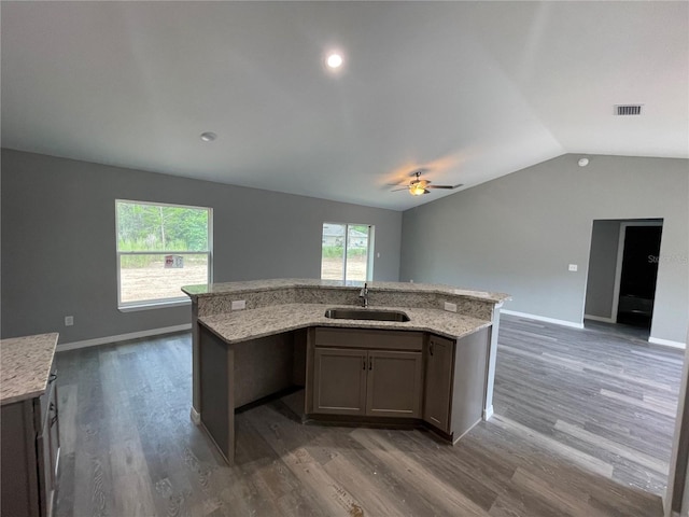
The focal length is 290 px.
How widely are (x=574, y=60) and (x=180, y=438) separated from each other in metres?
4.40

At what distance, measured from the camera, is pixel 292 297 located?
2.79m

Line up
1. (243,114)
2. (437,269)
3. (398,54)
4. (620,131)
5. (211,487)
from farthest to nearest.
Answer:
(437,269), (620,131), (243,114), (398,54), (211,487)

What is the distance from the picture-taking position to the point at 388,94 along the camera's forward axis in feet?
9.46

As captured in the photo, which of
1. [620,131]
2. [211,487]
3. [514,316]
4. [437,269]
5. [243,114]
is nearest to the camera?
[211,487]

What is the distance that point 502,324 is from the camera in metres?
5.43

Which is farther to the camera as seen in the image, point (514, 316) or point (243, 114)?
point (514, 316)

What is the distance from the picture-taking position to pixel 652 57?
7.63 feet

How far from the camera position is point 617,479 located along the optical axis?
1.89 m

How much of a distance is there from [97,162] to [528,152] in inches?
259

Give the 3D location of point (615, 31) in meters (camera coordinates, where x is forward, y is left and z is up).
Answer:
(2.12, -1.99, 1.67)

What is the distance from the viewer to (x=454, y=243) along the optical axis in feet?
23.7

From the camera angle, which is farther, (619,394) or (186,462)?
(619,394)

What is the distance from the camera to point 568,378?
3.29 m

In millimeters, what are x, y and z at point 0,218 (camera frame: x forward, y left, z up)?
(3105, 3711, 436)

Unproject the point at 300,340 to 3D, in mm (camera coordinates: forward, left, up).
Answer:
(2809, 425, -804)

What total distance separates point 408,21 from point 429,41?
0.29m

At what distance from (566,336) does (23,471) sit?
6.25m

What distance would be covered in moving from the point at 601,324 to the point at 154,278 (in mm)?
8116

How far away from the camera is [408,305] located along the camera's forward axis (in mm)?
2783

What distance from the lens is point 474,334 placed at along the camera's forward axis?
7.27 ft

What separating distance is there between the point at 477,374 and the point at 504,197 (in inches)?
204

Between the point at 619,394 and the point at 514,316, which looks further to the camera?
the point at 514,316
